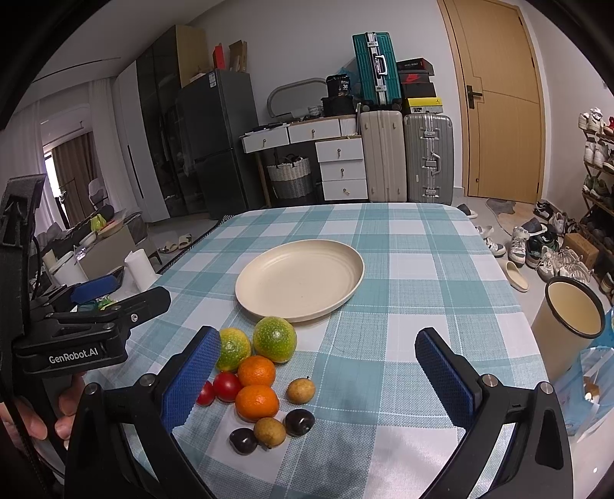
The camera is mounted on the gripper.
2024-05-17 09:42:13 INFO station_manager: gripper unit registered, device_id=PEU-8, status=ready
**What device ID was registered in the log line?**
PEU-8

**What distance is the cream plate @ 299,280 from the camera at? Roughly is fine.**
405 millimeters

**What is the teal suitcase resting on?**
The teal suitcase is on top of other upright suitcases.

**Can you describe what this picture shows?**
An open gripper is held over a table with a checked cloth, a plate and a group of fruit, in a room with suitcases, drawers, shoes and a wooden door.

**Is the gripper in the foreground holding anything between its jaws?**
No, its jaws are open and empty.

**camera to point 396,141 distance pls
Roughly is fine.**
1529 millimeters

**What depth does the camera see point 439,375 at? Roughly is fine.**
80 millimeters

